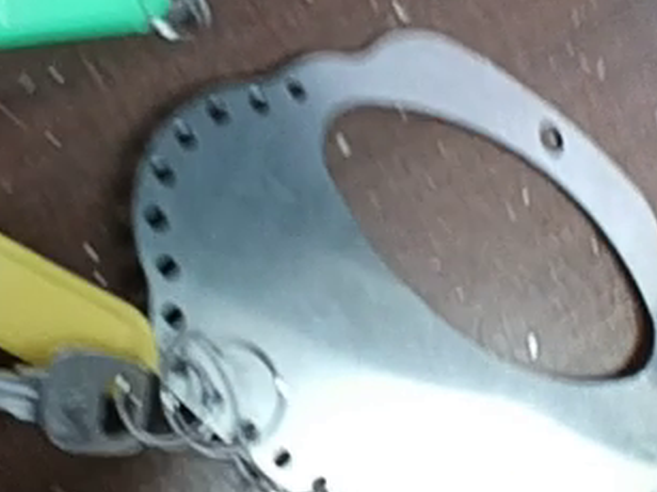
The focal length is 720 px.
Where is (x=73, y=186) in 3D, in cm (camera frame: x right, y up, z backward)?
(-5.2, 1.2, -13.9)

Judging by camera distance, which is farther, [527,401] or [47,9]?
[527,401]

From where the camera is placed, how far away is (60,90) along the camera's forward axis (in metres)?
0.139

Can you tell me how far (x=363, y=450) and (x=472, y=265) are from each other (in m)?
0.053

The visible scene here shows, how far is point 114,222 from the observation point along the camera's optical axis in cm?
14.1

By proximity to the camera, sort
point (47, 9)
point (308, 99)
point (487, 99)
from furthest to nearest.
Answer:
1. point (487, 99)
2. point (308, 99)
3. point (47, 9)

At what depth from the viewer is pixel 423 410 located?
0.516 feet

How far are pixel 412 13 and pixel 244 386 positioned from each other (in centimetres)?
10.0

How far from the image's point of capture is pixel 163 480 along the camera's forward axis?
0.141 meters

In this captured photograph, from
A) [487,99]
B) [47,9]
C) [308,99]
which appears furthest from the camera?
[487,99]

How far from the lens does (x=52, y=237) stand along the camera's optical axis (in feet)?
0.447

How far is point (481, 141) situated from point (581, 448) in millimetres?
85

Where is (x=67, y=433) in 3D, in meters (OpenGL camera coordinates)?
(-0.050, -0.037, -0.130)

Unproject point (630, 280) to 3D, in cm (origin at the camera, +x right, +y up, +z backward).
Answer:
(8.7, -1.1, -19.6)

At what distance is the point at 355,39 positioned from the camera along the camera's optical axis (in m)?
0.167

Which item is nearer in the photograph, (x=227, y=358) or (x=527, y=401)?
(x=227, y=358)

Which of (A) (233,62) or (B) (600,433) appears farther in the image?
(B) (600,433)

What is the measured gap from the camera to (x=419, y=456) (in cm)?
15.5

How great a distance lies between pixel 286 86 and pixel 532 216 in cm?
7.4

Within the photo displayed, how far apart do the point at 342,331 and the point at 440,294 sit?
30 mm

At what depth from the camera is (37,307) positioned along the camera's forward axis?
0.124 metres

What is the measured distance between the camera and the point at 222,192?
0.145m
